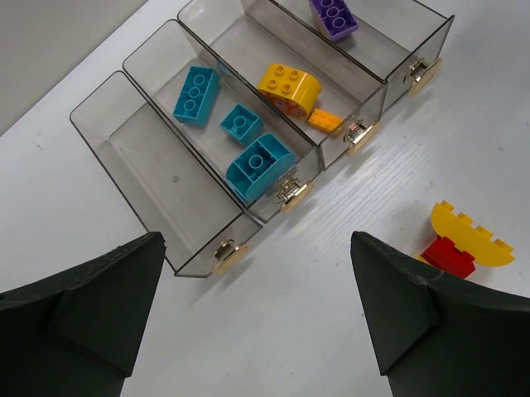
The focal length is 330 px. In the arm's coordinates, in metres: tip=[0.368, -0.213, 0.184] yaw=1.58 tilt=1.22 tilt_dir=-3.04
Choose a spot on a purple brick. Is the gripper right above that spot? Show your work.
Purple brick: at (334, 15)
Spot straight below the gripper: (306, 273)
Gap right in the picture ≈ 0.047 m
Gap up in the picture ≈ 0.274 m
Picture right, in the arm's axes = (cos(yaw), sin(yaw)) = (cos(1.58), sin(1.58)) = (-0.009, 1.000)
Picture up, in the arm's axes = (-sin(yaw), cos(yaw)) = (-1.000, -0.009)
Move = gap right · picture right + gap up · picture up = 0.047 · (-0.009, 1.000) + 0.274 · (-1.000, -0.009) = (-0.274, 0.045) m
Goal = tip + move = (0.368, -0.213) + (-0.274, 0.045) = (0.094, -0.168) m
Distance to move = √((-0.274)² + 0.045²) = 0.278 m
Lined up (within 0.02 m)? 0.278 ≥ 0.02, so no
